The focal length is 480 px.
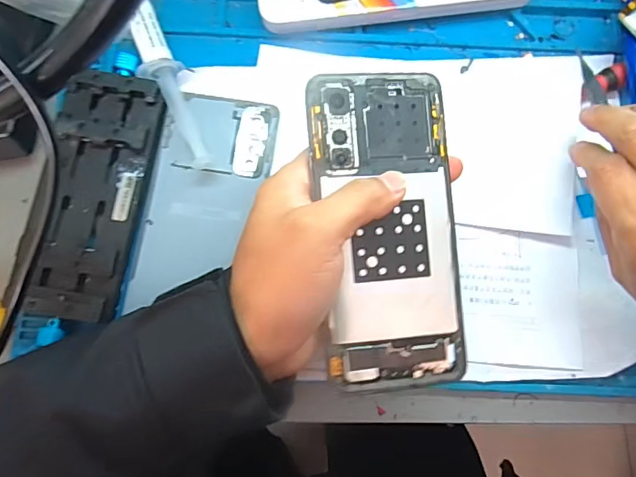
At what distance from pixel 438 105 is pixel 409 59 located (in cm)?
9.0

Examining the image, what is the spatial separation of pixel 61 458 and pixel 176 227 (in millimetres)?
140

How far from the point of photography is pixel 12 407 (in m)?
0.216

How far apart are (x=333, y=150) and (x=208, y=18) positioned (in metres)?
0.163

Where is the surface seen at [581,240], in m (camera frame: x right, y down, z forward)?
(0.167, 0.001, 0.304)

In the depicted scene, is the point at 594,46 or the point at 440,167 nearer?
the point at 440,167

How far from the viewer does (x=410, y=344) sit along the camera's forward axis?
0.803 ft

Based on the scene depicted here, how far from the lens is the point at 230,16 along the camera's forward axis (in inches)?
13.08

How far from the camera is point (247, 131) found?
0.312 meters

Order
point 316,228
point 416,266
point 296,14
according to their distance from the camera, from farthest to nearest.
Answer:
1. point 296,14
2. point 416,266
3. point 316,228

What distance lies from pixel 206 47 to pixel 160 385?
22.5cm

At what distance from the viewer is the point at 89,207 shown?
28.8cm

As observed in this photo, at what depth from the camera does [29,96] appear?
0.195m

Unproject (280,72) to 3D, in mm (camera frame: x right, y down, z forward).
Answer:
(-25, -110, 316)

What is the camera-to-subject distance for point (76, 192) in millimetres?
292

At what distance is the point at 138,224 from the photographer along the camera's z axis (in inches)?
11.75

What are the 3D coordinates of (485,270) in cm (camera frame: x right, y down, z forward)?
(10.5, 2.0, 30.0)

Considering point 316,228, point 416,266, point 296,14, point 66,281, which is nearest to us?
point 316,228

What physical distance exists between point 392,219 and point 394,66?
133mm

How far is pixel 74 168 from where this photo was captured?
0.964 ft

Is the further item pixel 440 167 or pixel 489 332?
pixel 489 332

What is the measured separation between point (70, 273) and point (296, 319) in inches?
5.96

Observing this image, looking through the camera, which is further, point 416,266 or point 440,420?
point 440,420
